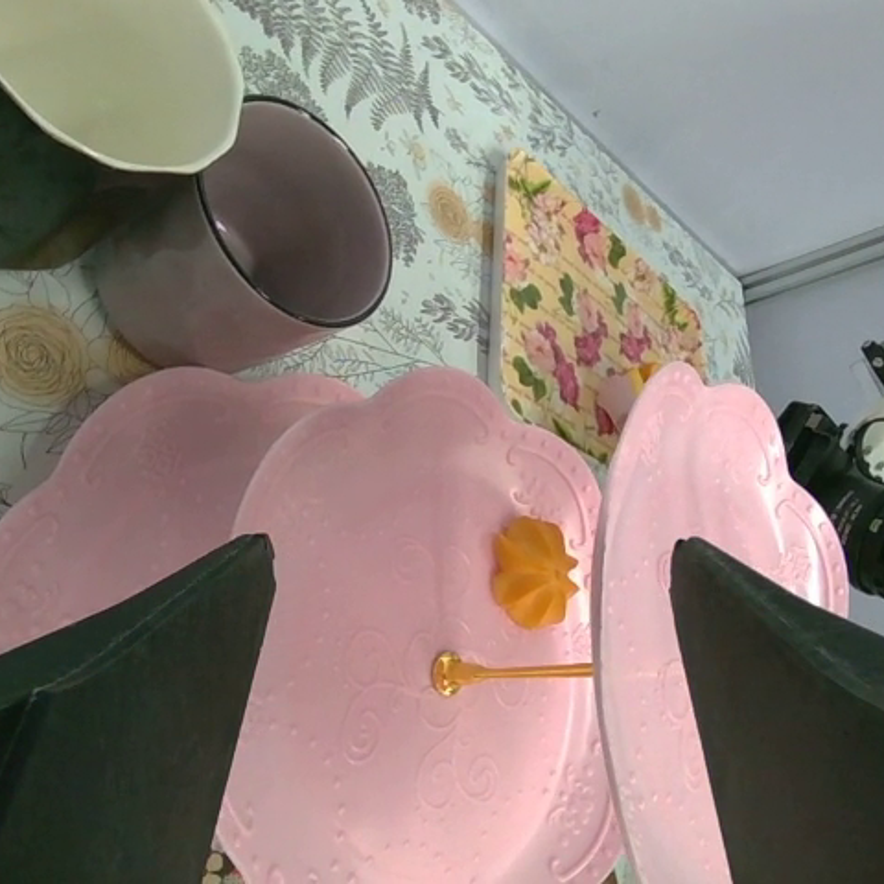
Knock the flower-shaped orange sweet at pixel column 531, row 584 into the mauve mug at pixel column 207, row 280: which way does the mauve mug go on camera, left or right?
left
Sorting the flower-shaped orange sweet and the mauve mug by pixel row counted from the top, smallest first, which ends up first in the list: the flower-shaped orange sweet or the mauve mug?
the mauve mug
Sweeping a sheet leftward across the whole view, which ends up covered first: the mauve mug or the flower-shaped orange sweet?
the flower-shaped orange sweet
